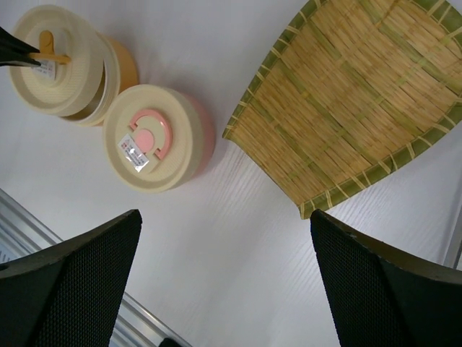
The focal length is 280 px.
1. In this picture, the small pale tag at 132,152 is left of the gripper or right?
left
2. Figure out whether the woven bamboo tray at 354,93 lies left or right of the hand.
right
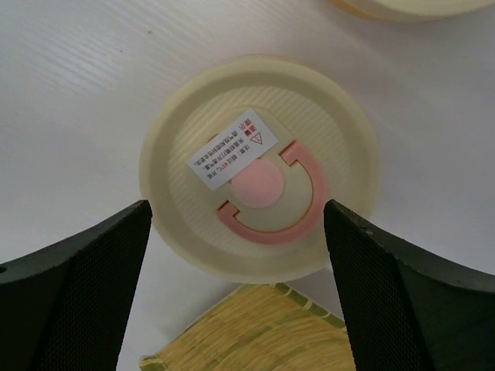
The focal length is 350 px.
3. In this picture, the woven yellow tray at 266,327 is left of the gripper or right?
right
